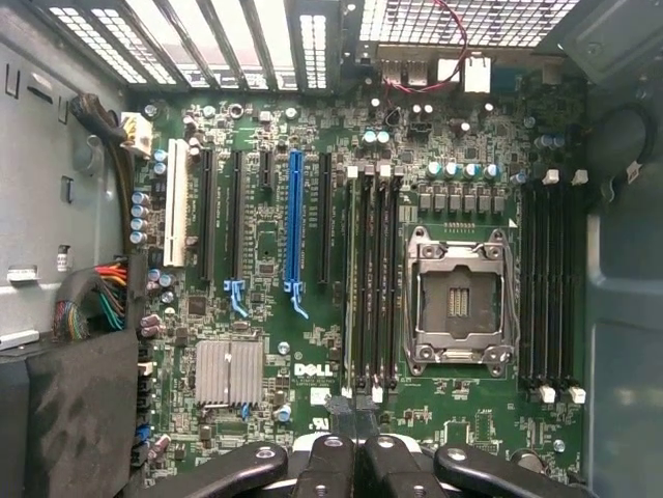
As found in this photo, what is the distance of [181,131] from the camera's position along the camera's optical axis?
0.957 ft

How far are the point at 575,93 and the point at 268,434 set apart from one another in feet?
1.084

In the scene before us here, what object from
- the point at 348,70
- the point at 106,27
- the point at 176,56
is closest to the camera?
the point at 106,27

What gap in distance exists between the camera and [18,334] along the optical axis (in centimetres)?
19.3

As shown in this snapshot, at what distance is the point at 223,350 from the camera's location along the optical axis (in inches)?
11.08

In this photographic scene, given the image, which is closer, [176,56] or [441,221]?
[176,56]

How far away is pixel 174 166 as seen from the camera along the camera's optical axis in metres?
0.278

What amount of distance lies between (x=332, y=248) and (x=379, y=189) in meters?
0.053

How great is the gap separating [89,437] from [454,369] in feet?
0.746

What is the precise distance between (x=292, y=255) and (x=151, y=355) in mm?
122

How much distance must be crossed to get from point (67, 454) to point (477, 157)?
302 mm

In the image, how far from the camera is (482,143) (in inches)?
11.54

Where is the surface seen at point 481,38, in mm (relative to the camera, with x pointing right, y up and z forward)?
(93, 133, 250)

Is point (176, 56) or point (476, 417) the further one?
point (476, 417)

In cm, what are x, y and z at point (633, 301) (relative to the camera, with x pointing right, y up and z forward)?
(18.5, -2.9, 24.7)

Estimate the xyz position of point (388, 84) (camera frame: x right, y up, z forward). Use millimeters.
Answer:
(40, 116, 279)

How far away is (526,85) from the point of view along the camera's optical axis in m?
0.292

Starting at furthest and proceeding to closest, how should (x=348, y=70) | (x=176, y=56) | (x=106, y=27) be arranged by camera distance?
1. (x=348, y=70)
2. (x=176, y=56)
3. (x=106, y=27)

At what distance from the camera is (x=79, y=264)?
0.242m

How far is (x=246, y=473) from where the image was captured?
0.270 feet

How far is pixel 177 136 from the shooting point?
0.957 ft

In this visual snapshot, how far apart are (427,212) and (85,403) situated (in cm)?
23.7
